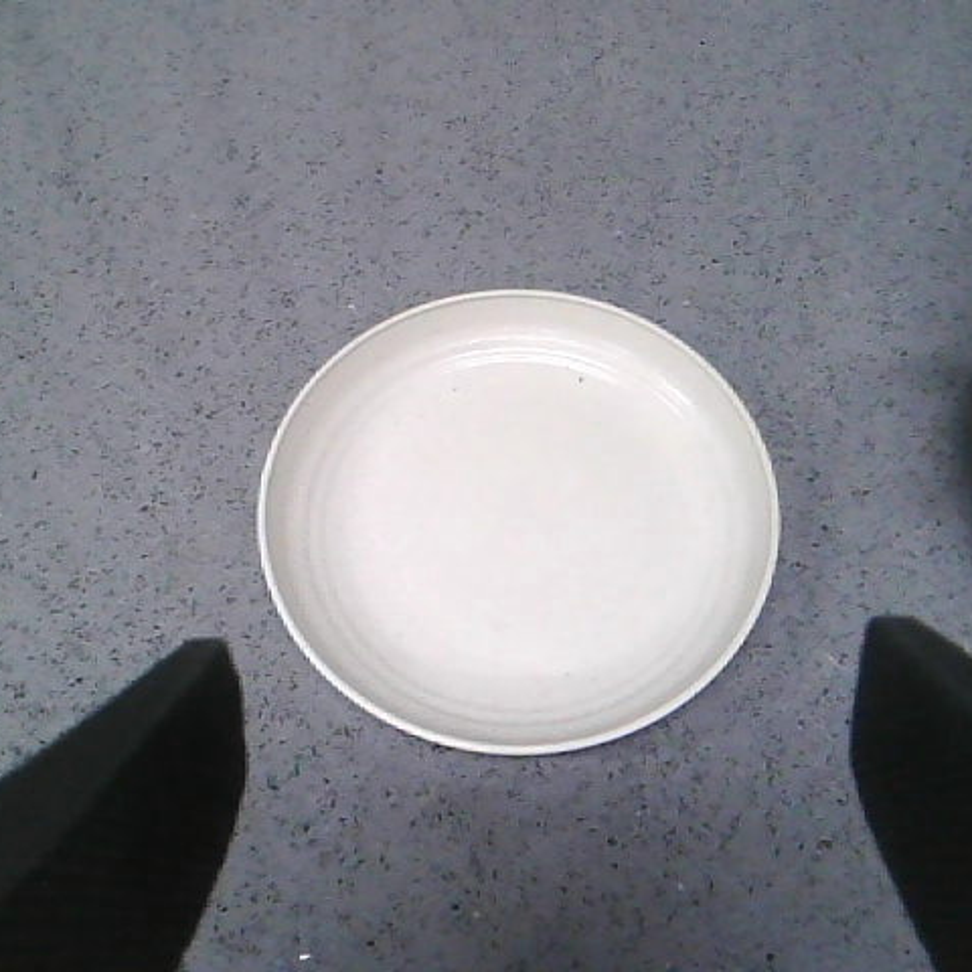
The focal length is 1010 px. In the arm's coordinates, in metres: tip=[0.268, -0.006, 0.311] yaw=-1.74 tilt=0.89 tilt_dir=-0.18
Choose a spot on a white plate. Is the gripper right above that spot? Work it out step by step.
White plate: at (521, 517)
Where the gripper would land: (518, 900)
Gap right in the image ≈ -0.001 m
Gap up in the image ≈ 0.137 m
Image right, in the arm's axes = (cos(yaw), sin(yaw)) = (cos(-1.74), sin(-1.74)) = (-0.168, -0.986)
Image up, in the arm's axes = (-sin(yaw), cos(yaw)) = (0.986, -0.168)
Move = gap right × image right + gap up × image up = -0.001 × (-0.168, -0.986) + 0.137 × (0.986, -0.168) = (0.135, -0.022) m
Target = tip + move = (0.268, -0.006) + (0.135, -0.022) = (0.403, -0.028) m
Length of the move = √(0.135² + (-0.022)²) = 0.137 m
Lined up (within 0.02 m)? 0.137 ≥ 0.02, so no
